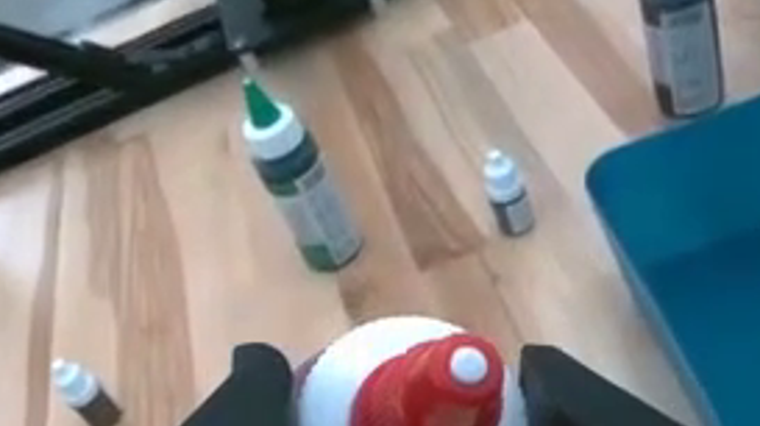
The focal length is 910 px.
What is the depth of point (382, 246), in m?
0.502
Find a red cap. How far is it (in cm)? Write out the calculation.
Position in the image: (424, 416)
Edges: (352, 419), (499, 419)
Span in the image = 499 - 352 = 147 px
Real span: about 1.5 cm
Depth = focal length * real span / span in the image = 910 * 1.5 / 147 = 9.3 cm
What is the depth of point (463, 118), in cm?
55.8
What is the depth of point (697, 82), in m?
0.468
